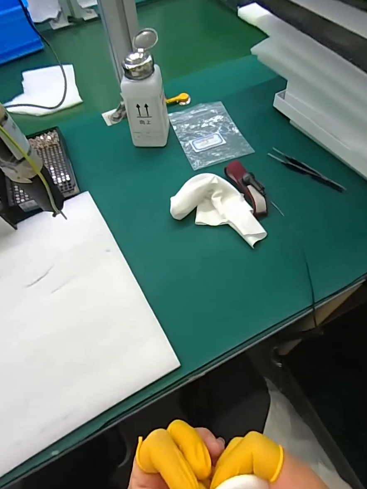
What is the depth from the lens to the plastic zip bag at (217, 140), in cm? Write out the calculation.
Opposite edges: (169, 114), (254, 152)
Actual size across the line of sight ≈ 14.7 cm
Size in pixels = √((254 - 169)² + (152 - 114)²) = 93 px
Focal length ≈ 300 px
Depth = focal length × actual size / size in pixels = 300 × 14.7 / 93 = 47.4 cm
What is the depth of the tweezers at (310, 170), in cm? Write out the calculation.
Opposite edges: (271, 152), (344, 191)
Actual size across the line of sight ≈ 11.5 cm
Size in pixels = √((344 - 271)² + (191 - 152)²) = 83 px
Depth = focal length × actual size / size in pixels = 300 × 11.5 / 83 = 41.6 cm
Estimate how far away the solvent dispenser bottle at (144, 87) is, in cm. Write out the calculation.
Opposite edges: (140, 30), (155, 147)
Actual size across the line of sight ≈ 16.8 cm
Size in pixels = √((155 - 140)² + (147 - 30)²) = 118 px
Depth = focal length × actual size / size in pixels = 300 × 16.8 / 118 = 42.7 cm
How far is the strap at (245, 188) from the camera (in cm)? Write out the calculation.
Opposite edges: (229, 162), (267, 215)
Actual size across the line of sight ≈ 8.7 cm
Size in pixels = √((267 - 229)² + (215 - 162)²) = 65 px
Depth = focal length × actual size / size in pixels = 300 × 8.7 / 65 = 40.2 cm
